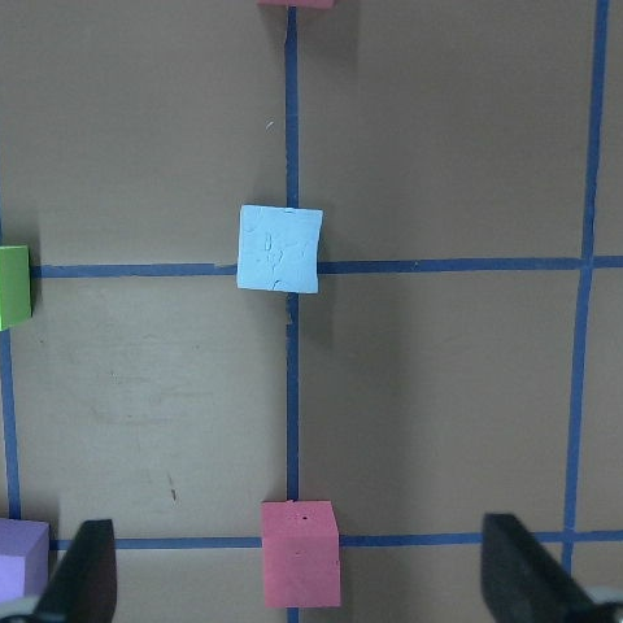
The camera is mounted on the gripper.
Suppose you drive the end effector forward by 0.5 meters. Would you still come up short of the purple cube at (0,561)? (Y/N)
N
By how much should the gripper move forward to bring its tips level with the blue block at (277,236) in m? Reply in plain English.
Along where the gripper points, the separation between its tips and the blue block at (277,236) is 0.28 meters.
Along the approach direction, how far must the gripper still advance to reach the magenta cube at (300,532) in m? Reply in plain English.
The fingertips would come level with the magenta cube at (300,532) after a forward move of 0.30 meters.
lateral/vertical alignment correction for the purple cube at (0,561)
Report lengths in m. Reply in plain English.
The horizontal and vertical correction to target the purple cube at (0,561) is 0.21 meters to the left and 0.17 meters down.
Sideways adjustment for the magenta cube at (300,532) in m? Reply in plain English.
The off-center distance of the magenta cube at (300,532) from the gripper centerline is 0.03 meters to the right.
